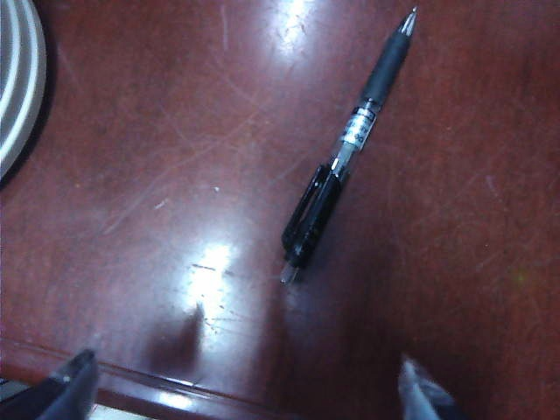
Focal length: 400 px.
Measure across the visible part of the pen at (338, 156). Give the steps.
Real size ~ 14.3 cm
Edge pixels: (280, 278), (405, 17)
Apparent size = sqrt((405 - 280)**2 + (278 - 17)**2) = 289 px
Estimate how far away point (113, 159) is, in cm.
18.7
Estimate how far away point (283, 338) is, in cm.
17.7
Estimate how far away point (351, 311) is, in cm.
18.0
